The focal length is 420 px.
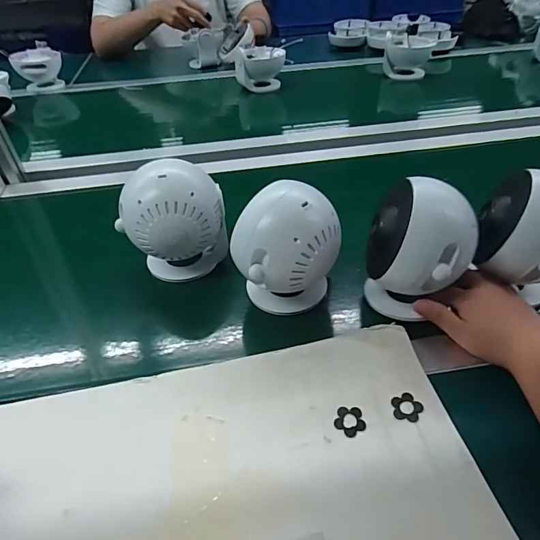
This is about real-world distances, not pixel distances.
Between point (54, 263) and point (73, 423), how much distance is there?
22.64 inches

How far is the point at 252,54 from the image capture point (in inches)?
38.42

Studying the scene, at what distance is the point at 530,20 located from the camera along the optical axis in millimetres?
1278

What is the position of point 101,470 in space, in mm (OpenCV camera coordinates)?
(-135, 161, 334)

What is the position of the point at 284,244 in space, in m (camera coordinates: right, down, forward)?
(0.014, -0.024, 0.392)

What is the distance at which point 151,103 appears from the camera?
4.199 feet

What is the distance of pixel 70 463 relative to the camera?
0.338 m

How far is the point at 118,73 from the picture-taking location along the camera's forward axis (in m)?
1.353

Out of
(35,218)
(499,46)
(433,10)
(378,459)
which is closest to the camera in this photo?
(378,459)

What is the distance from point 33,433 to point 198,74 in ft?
3.525

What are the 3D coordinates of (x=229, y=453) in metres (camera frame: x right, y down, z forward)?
(-0.033, 0.150, 0.340)

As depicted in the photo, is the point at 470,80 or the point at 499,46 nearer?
the point at 499,46

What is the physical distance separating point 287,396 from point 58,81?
1.090 m

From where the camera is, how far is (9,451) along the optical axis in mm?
348

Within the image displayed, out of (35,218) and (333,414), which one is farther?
(35,218)

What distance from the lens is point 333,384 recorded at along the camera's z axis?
384 millimetres

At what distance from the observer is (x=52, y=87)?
3.536 ft

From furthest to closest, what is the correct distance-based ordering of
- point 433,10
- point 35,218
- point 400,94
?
point 433,10 → point 400,94 → point 35,218

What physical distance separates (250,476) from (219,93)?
43.34 inches

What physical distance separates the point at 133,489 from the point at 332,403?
17.6 centimetres

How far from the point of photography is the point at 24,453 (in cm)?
34.6

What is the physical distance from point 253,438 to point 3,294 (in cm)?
67.4

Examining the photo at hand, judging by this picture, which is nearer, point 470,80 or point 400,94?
point 400,94
